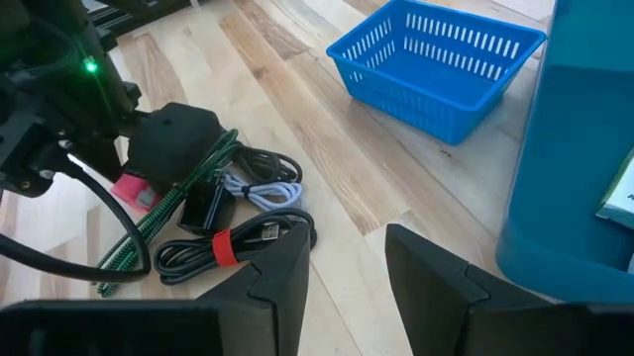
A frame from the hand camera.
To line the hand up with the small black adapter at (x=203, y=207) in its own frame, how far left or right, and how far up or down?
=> left: 10.3 cm; down: 5.5 cm
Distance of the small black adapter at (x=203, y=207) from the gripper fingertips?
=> about 18.2 cm
